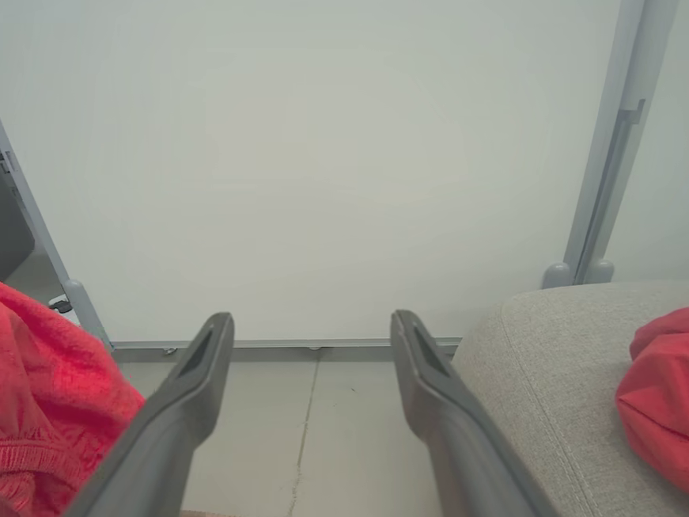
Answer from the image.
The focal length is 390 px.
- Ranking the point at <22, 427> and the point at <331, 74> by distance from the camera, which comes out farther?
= point at <331, 74>
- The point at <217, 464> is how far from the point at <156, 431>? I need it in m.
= 0.679
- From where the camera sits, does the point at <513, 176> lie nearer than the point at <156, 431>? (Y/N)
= N
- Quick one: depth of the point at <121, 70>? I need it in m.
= 0.580
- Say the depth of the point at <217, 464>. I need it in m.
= 0.631
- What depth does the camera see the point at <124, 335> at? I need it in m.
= 0.821
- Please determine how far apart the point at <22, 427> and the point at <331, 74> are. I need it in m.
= 0.562
